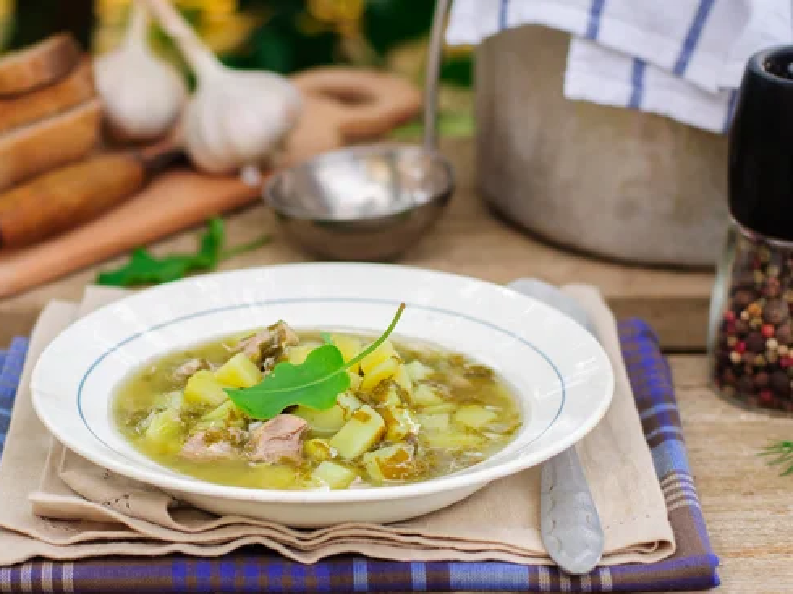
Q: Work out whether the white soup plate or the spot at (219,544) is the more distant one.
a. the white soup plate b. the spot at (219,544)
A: a
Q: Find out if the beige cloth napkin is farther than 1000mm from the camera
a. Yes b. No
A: b
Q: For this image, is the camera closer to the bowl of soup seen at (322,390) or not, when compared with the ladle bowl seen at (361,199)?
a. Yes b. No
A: a
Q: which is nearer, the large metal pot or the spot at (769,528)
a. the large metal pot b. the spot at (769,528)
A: b
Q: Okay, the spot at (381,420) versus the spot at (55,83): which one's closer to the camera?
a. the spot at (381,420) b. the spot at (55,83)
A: a
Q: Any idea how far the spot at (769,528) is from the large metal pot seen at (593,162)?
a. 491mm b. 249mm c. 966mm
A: b
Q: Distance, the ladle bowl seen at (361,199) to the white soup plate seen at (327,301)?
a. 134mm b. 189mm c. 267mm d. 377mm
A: b
